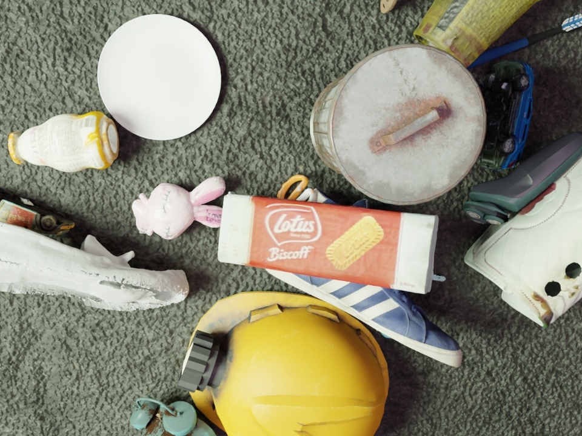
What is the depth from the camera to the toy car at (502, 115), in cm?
62.2
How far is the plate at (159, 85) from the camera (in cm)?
61.8
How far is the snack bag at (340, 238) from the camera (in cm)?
56.8
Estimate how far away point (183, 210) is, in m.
0.60
